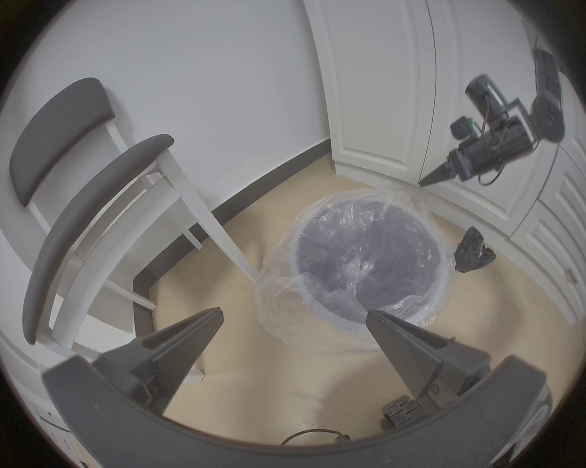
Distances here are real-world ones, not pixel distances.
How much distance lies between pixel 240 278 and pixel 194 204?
33.3 cm

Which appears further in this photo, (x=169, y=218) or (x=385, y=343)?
(x=169, y=218)

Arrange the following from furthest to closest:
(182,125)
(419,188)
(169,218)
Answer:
(169,218), (419,188), (182,125)

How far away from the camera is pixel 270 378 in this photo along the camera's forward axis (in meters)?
0.291

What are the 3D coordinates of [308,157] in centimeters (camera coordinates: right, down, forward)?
(9.3, -45.4, 87.8)

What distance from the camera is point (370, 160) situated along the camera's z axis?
0.561 m

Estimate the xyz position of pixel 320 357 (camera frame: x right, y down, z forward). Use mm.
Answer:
(64, 287, 307)

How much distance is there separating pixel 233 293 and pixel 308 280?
358mm

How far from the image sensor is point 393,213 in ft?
0.791

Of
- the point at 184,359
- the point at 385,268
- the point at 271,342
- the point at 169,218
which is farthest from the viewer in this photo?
the point at 169,218

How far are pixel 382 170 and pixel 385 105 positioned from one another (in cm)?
24.9

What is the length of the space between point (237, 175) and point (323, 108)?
25.59 inches

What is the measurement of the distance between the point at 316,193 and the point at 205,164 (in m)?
0.491

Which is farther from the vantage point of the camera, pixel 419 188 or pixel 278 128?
pixel 278 128

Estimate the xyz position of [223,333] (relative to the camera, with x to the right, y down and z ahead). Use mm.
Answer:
(-200, 285, 385)

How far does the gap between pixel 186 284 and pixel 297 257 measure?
21.36 inches

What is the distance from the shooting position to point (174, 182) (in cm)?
18.8

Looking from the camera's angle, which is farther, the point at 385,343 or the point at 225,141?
the point at 225,141

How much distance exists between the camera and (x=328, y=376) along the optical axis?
275 mm

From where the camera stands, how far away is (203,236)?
2.166 feet

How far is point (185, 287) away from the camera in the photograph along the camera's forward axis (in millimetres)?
520

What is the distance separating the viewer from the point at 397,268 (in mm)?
263

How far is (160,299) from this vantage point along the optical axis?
1.649 ft
